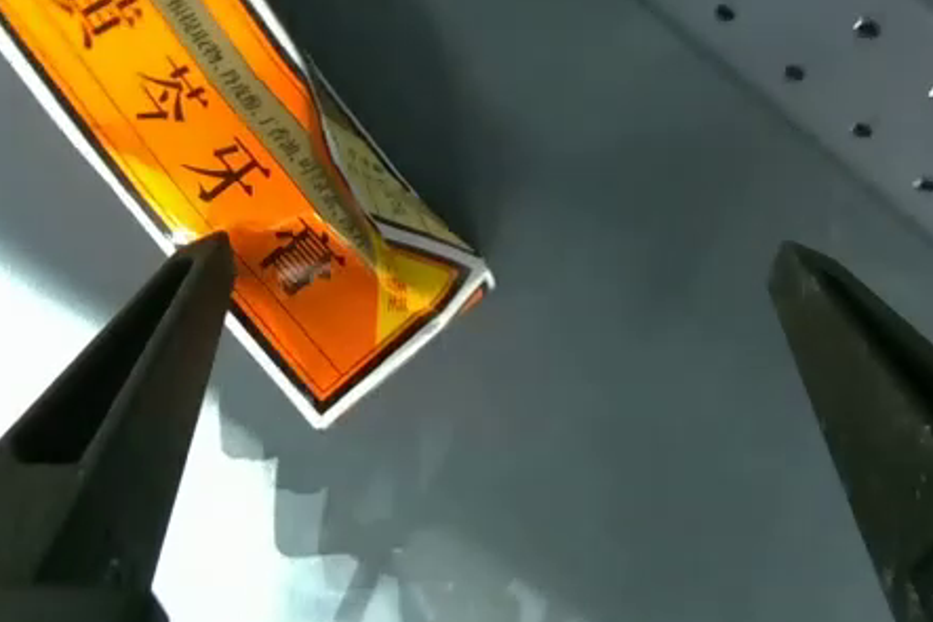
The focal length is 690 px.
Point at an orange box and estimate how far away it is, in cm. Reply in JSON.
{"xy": [118, 7], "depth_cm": 14.1}
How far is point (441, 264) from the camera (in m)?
0.160
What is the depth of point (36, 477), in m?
0.075
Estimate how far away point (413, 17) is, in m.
0.183
